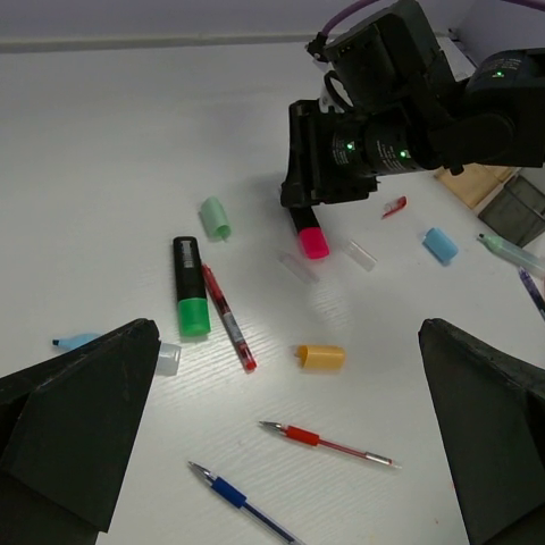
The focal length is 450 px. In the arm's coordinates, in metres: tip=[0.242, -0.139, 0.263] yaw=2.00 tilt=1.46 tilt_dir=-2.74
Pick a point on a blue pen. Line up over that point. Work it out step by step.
Blue pen: at (215, 481)
Where the gripper would land: (208, 461)
Error right in the picture ≈ 0.007 m
Error up in the picture ≈ -0.016 m
Picture right, in the arm's axes = (cos(yaw), sin(yaw)) = (cos(2.00), sin(2.00)) = (-0.416, 0.909)
Picture up, in the arm's axes = (-sin(yaw), cos(yaw)) = (-0.909, -0.416)
Move = error right · picture right + error up · picture up = 0.007 · (-0.416, 0.909) + (-0.016) · (-0.909, -0.416) = (0.012, 0.013) m
Goal = tip + move = (0.242, -0.139) + (0.012, 0.013) = (0.254, -0.126) m
Length of the move = √(0.012² + 0.013²) = 0.018 m
Lined up to begin with (within 0.02 m)? 0.018 < 0.02, so yes
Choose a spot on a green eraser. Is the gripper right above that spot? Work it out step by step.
Green eraser: at (215, 220)
Where the gripper would land: (208, 461)
Error right in the picture ≈ -0.021 m
Error up in the picture ≈ 0.226 m
Picture right, in the arm's axes = (cos(yaw), sin(yaw)) = (cos(2.00), sin(2.00)) = (-0.416, 0.909)
Picture up, in the arm's axes = (-sin(yaw), cos(yaw)) = (-0.909, -0.416)
Move = error right · picture right + error up · picture up = -0.021 · (-0.416, 0.909) + 0.226 · (-0.909, -0.416) = (-0.197, -0.113) m
Goal = tip + move = (0.242, -0.139) + (-0.197, -0.113) = (0.045, -0.252) m
Length of the move = √((-0.197)² + (-0.113)²) = 0.227 m
Lined up (within 0.02 m)? 0.227 ≥ 0.02, so no
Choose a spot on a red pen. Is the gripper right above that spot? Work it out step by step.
Red pen: at (229, 323)
Where the gripper would land: (208, 461)
Error right in the picture ≈ 0.006 m
Error up in the picture ≈ 0.121 m
Picture right, in the arm's axes = (cos(yaw), sin(yaw)) = (cos(2.00), sin(2.00)) = (-0.416, 0.909)
Picture up, in the arm's axes = (-sin(yaw), cos(yaw)) = (-0.909, -0.416)
Move = error right · picture right + error up · picture up = 0.006 · (-0.416, 0.909) + 0.121 · (-0.909, -0.416) = (-0.112, -0.045) m
Goal = tip + move = (0.242, -0.139) + (-0.112, -0.045) = (0.130, -0.184) m
Length of the move = √((-0.112)² + (-0.045)²) = 0.121 m
Lined up (within 0.02 m)? 0.121 ≥ 0.02, so no
